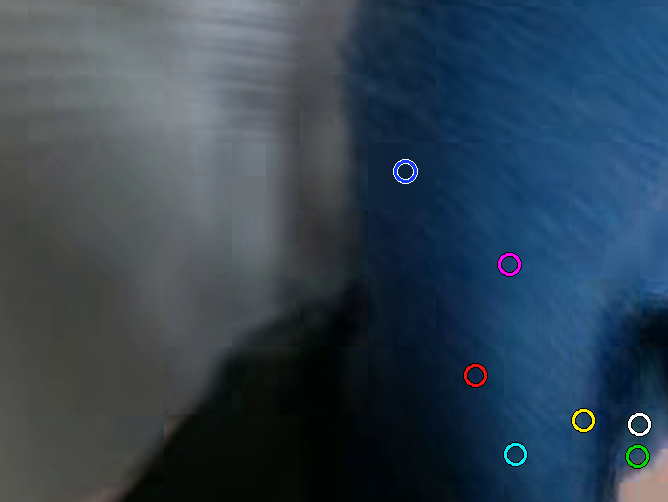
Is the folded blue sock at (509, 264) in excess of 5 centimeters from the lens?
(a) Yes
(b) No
a
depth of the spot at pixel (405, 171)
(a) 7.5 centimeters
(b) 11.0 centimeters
a
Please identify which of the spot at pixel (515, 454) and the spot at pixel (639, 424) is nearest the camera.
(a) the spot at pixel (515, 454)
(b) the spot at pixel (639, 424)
a
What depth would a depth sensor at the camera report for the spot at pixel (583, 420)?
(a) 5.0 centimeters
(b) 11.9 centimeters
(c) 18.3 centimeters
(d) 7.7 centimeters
d
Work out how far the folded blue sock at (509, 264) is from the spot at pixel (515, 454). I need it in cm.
1.7 centimeters
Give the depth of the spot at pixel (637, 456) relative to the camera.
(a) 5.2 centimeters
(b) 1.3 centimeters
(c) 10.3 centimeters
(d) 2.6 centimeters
c
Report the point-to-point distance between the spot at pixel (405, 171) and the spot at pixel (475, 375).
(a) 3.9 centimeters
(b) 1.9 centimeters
b
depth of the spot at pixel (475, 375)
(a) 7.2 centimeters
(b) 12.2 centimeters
a
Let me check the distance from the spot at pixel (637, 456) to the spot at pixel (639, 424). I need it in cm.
0.8 centimeters
